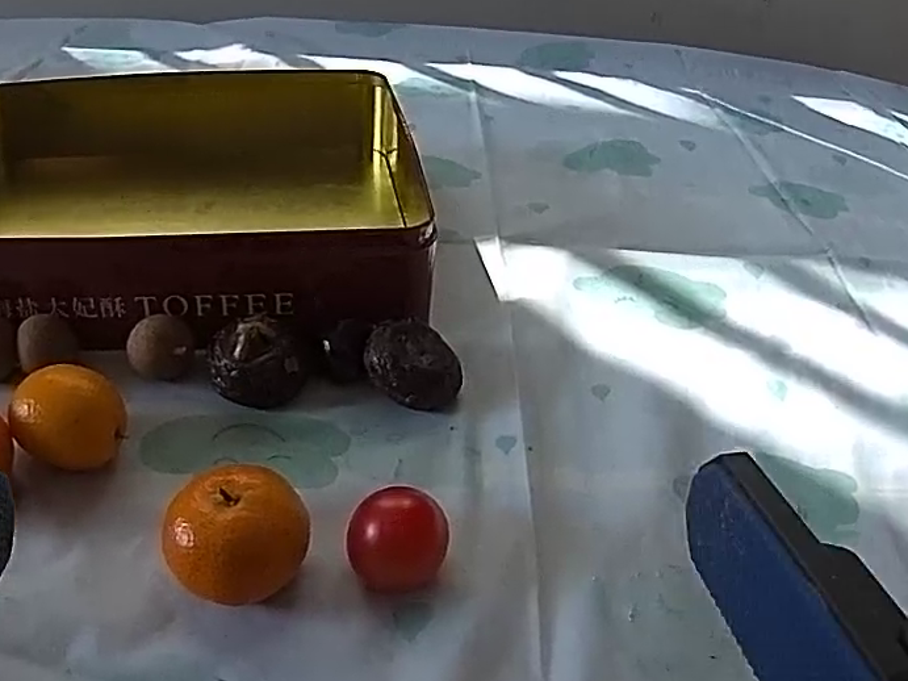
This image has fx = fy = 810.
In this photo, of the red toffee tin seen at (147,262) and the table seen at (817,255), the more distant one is the table.
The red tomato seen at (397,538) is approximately 2.9 cm in width.
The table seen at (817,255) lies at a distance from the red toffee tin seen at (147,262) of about 33.2 cm.
